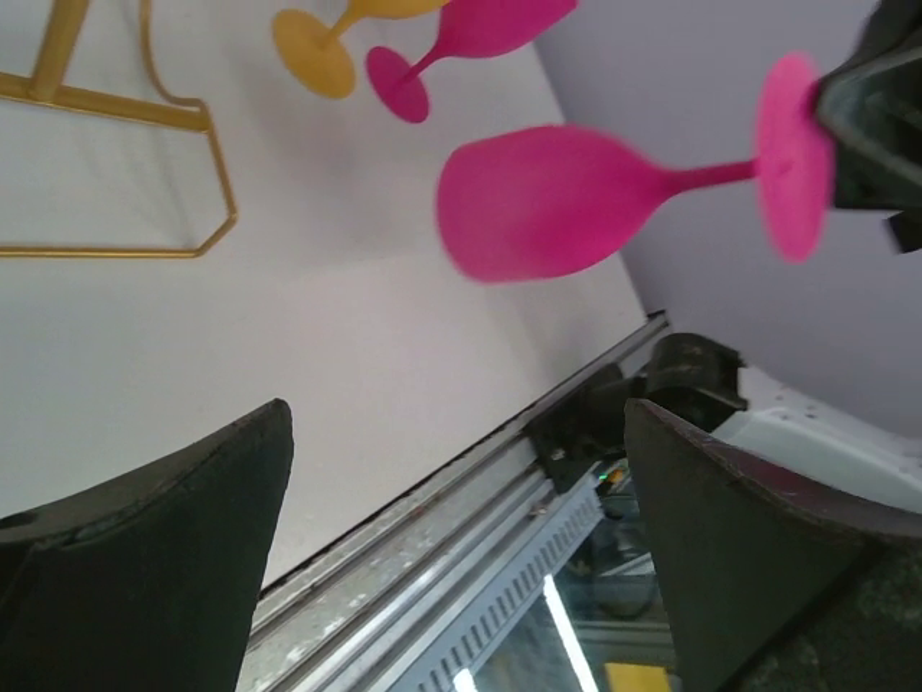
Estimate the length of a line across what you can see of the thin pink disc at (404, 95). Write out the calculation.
Actual size: about 7.3 cm
Endpoints: (372, 51), (423, 120)
Apparent size = sqrt((423 - 372)^2 + (120 - 51)^2) = 86 px
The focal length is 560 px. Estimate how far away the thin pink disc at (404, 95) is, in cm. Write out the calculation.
Depth = focal length * actual size / apparent size = 560 * 7.3 / 86 = 47.5 cm
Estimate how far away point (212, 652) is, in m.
0.101
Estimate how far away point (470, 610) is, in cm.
38.9
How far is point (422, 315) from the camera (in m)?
0.443
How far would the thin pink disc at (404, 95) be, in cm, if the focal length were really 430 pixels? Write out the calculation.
Depth = focal length * actual size / apparent size = 430 * 7.3 / 86 = 36.5 cm
